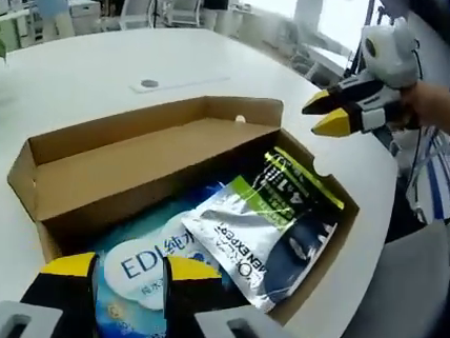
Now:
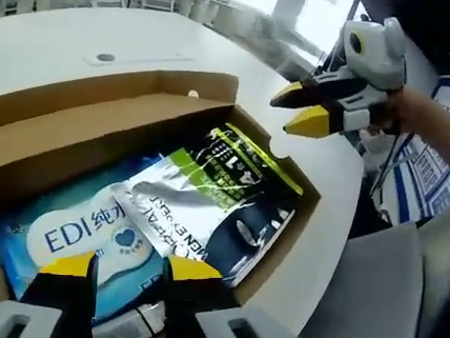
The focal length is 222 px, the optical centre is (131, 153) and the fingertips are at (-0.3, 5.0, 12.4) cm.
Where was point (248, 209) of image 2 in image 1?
[298, 226]
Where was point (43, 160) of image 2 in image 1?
[121, 197]
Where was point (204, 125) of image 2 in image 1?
[256, 152]
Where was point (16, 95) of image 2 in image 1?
[74, 129]
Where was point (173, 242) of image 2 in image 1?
[238, 262]
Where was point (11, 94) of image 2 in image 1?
[69, 128]
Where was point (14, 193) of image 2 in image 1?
[87, 226]
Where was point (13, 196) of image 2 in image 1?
[86, 229]
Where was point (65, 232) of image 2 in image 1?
[141, 259]
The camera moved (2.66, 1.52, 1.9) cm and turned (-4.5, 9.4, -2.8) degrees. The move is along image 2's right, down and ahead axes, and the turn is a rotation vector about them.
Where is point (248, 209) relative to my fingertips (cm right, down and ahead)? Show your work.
In image 1: (298, 226)
Lens distortion: too large to triangulate
Depth by eye ≈ 16.6 cm
Right of the camera ≈ 9.9 cm
Down from the camera ≈ 4.7 cm
Offset = (right, down, depth) - fingertips = (9.9, 4.7, 16.6) - (-0.3, 5.0, 12.4) = (10.2, -0.3, 4.2) cm
Would the fingertips close on that exact spot? no
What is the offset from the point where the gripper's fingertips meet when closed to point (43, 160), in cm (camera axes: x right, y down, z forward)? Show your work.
In image 1: (121, 197)
Lens distortion: too large to triangulate
Depth by eye ≈ 15.3 cm
Right of the camera ≈ -6.4 cm
Down from the camera ≈ 0.5 cm
Offset = (right, down, depth) - fingertips = (-6.4, 0.5, 15.3) - (-0.3, 5.0, 12.4) = (-6.1, -4.5, 2.9) cm
Would the fingertips close on that exact spot? no
